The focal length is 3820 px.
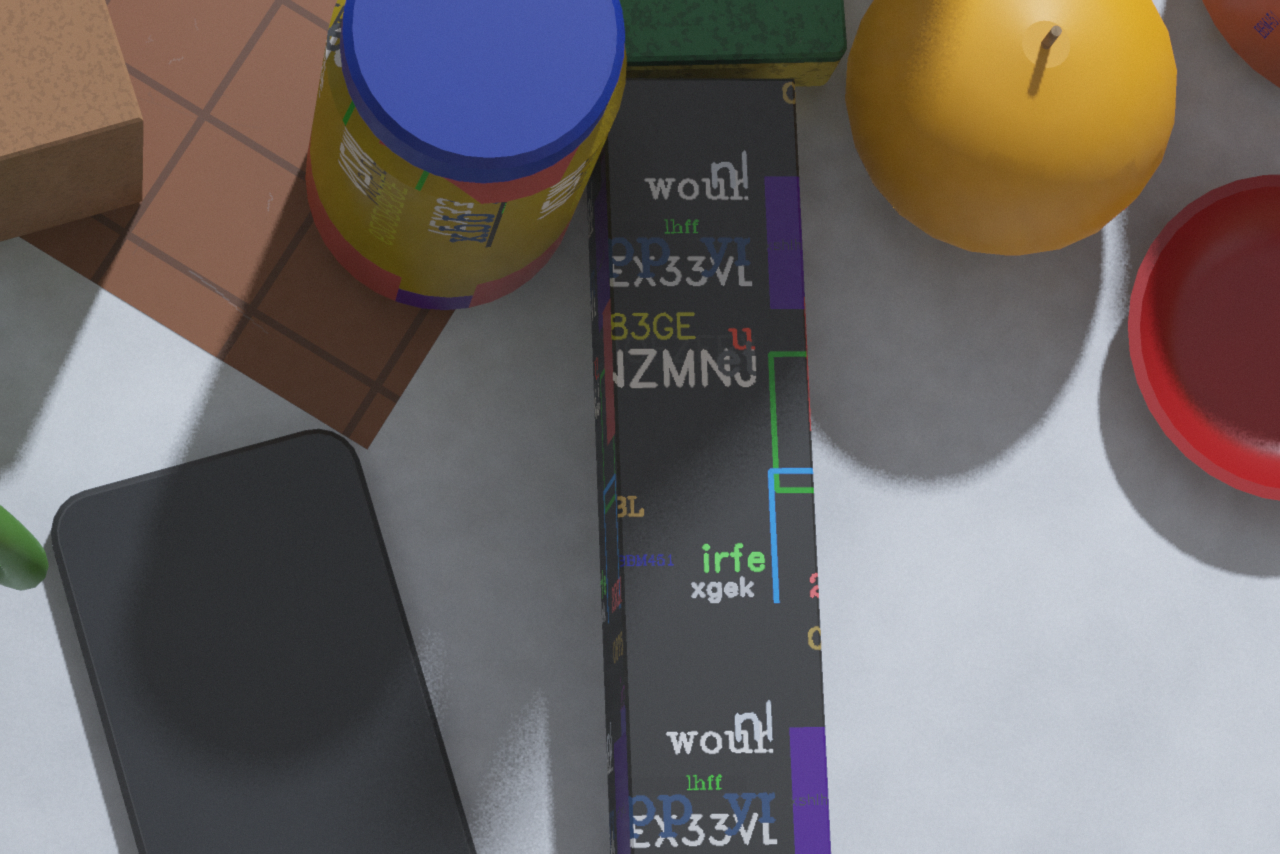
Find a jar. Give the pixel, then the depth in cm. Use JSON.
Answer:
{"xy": [459, 139], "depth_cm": 80.8}

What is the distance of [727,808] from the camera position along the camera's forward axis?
2.860ft

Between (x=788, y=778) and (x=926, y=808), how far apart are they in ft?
0.182

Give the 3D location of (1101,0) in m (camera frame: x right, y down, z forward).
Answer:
(0.108, -0.100, 0.891)

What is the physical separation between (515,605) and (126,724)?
9.7 centimetres

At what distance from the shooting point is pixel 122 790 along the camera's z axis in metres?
0.886

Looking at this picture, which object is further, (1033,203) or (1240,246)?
(1240,246)

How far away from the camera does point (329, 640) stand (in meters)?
0.898

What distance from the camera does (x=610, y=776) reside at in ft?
2.959

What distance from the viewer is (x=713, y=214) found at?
2.955 feet

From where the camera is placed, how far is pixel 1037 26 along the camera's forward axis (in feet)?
2.900

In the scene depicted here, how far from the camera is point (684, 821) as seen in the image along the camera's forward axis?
2.853 feet

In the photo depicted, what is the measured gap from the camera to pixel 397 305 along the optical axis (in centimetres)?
92.5

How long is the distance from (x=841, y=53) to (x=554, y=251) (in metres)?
0.085

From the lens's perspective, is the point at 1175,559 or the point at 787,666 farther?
the point at 1175,559

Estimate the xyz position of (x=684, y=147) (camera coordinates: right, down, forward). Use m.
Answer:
(0.011, -0.066, 0.903)
